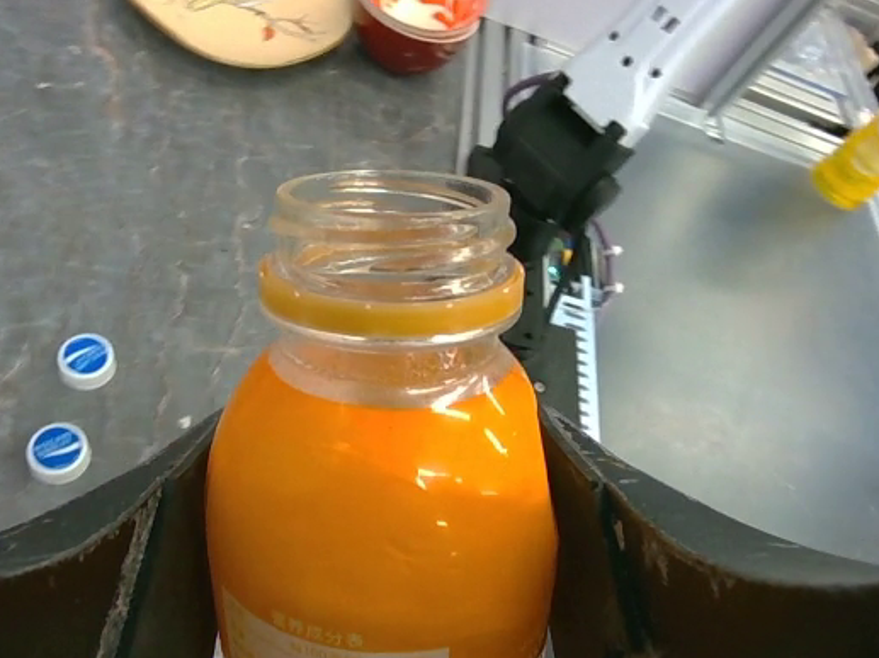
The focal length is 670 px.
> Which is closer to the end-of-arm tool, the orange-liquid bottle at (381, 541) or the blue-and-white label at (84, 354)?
orange-liquid bottle
